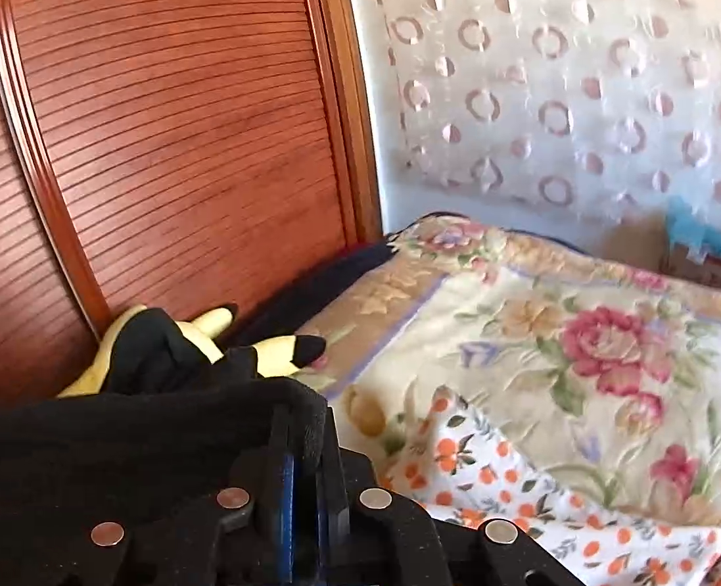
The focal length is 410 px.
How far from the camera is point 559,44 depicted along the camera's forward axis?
3.945ft

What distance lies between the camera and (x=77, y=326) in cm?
60.6

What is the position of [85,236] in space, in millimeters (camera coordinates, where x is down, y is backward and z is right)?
(-107, -593, -466)

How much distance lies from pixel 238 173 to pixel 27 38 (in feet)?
1.826

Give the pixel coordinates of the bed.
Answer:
[601, 341]

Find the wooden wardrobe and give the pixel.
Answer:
(108,97)

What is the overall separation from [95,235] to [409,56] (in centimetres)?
144.6

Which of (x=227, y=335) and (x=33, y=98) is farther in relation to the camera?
(x=227, y=335)

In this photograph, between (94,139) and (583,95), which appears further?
(583,95)

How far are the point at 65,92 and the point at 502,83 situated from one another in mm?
1458

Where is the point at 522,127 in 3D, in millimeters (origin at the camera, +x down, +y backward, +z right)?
(-649, -1454, 652)

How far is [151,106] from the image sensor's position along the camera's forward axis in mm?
652

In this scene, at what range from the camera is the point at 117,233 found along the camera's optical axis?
64.9 centimetres

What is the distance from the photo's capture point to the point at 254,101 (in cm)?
87.5

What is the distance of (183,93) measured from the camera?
70.7 centimetres

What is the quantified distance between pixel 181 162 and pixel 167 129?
0.246 ft

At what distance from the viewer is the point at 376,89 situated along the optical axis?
1680 millimetres

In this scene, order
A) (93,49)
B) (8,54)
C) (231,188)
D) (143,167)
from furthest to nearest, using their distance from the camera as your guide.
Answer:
(231,188) > (143,167) > (93,49) > (8,54)

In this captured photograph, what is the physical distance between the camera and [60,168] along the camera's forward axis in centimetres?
52.5
